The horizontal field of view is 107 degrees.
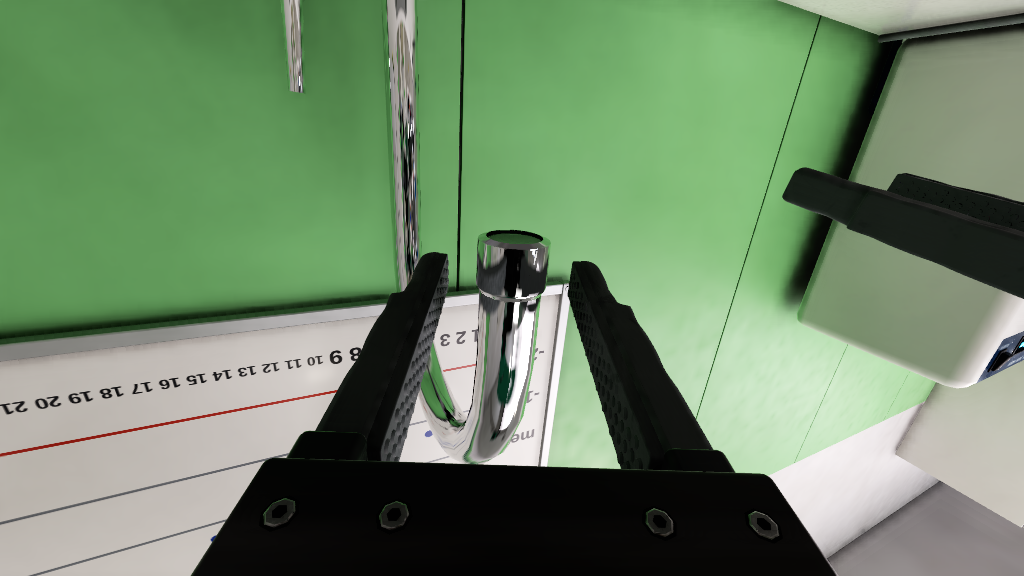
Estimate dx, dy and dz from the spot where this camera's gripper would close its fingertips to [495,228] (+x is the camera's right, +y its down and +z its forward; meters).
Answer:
(-0.017, -0.059, 0.251)

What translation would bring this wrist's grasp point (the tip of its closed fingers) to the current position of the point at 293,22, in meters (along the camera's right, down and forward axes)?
(-0.129, -0.152, 0.060)

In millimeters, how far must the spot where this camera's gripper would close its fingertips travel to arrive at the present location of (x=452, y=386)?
329

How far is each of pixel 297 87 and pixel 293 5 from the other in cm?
4.3

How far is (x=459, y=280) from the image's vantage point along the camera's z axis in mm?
424

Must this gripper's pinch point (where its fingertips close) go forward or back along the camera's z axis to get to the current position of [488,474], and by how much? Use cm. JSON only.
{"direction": "back", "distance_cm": 10.9}

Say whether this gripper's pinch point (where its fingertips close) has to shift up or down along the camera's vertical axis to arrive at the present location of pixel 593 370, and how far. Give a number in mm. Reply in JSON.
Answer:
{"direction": "down", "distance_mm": 32}

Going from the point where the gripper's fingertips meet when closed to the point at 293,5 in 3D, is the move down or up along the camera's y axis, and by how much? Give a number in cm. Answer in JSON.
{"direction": "up", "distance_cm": 16.0}

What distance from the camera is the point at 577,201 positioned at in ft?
1.479

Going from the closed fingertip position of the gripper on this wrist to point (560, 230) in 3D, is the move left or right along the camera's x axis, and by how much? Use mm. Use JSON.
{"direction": "right", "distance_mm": 59}

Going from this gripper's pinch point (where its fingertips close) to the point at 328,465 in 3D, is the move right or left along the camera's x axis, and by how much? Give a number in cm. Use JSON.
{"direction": "left", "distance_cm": 2.7}

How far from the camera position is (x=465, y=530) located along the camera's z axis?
0.051m

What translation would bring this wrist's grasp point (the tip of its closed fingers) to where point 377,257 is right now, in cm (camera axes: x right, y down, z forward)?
(-13.1, -2.4, 20.9)

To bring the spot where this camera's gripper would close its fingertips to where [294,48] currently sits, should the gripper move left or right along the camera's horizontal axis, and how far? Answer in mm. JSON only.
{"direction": "left", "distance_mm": 131}

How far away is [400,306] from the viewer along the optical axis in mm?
121

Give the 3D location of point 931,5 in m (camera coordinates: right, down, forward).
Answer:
(0.486, -0.327, 0.445)

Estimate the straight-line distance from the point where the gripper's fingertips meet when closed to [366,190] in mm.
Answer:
240

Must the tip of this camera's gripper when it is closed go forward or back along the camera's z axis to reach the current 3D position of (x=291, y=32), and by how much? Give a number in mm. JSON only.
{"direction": "forward", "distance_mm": 62}
